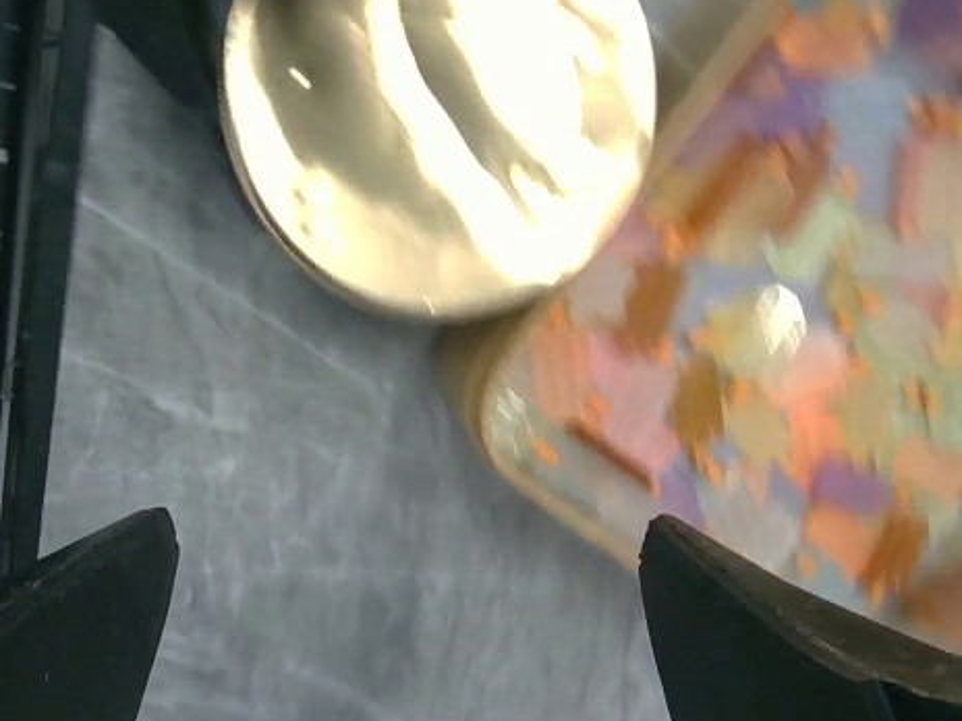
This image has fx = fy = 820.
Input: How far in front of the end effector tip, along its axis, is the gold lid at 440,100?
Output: about 6.4 centimetres
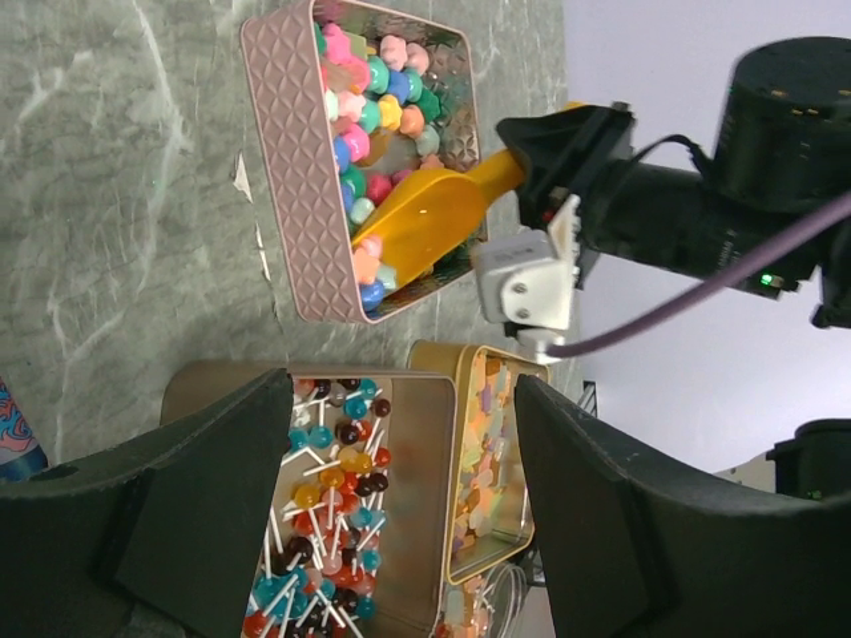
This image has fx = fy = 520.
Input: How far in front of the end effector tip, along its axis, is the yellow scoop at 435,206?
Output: about 19.9 centimetres
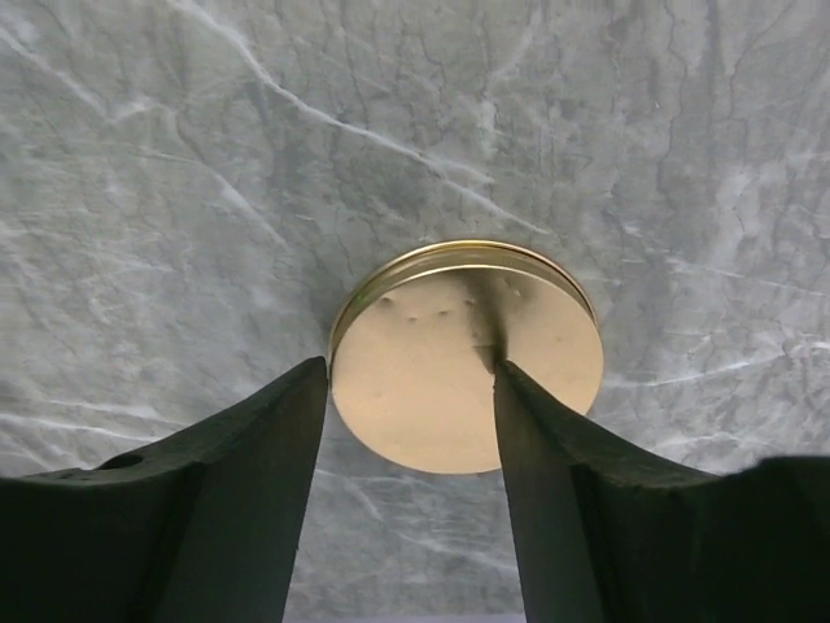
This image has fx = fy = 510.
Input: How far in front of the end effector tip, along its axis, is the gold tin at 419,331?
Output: about 0.5 centimetres
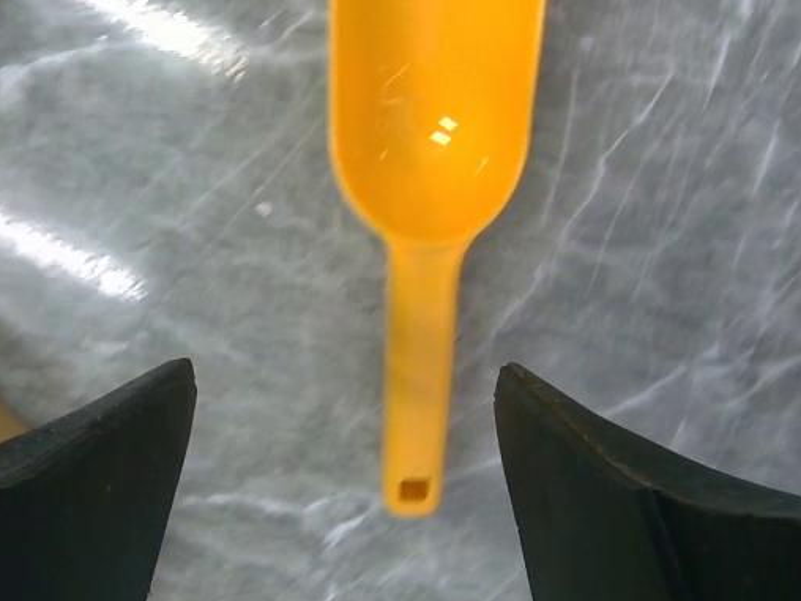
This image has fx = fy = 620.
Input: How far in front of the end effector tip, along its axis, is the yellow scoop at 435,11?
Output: about 10.2 centimetres
